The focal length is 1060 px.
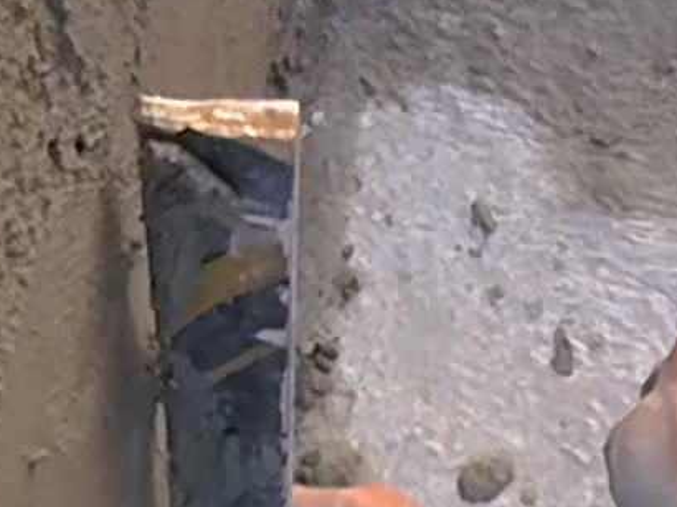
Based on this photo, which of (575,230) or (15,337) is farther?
(575,230)

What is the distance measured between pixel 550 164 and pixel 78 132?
0.465 meters

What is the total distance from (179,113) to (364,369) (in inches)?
14.50

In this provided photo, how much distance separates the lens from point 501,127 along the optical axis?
688 millimetres

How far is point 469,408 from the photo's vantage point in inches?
25.11

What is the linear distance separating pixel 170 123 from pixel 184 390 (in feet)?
0.419

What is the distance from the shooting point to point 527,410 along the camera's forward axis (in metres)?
0.637

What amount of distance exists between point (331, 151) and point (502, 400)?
0.624 feet

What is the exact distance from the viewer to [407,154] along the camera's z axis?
68.2 centimetres

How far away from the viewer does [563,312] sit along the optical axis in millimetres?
656

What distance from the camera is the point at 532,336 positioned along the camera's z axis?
2.134 ft

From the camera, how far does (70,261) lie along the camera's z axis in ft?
0.880

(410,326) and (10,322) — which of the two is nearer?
(10,322)

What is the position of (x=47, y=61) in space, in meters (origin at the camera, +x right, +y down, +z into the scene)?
(-0.062, -0.041, 0.226)

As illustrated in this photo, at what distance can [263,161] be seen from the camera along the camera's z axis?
307mm

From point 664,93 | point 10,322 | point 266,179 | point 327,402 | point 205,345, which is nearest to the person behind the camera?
point 10,322

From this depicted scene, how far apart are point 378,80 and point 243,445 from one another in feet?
1.132

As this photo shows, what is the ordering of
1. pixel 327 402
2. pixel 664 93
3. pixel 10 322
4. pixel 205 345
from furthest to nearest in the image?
1. pixel 664 93
2. pixel 327 402
3. pixel 205 345
4. pixel 10 322

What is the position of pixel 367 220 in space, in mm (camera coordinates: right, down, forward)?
(18, -21, 671)

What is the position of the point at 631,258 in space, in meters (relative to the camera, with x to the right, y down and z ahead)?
(0.186, 0.003, 0.667)

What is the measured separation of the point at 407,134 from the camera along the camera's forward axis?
686 millimetres

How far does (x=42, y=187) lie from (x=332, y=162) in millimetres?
447

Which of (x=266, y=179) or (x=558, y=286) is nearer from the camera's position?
(x=266, y=179)
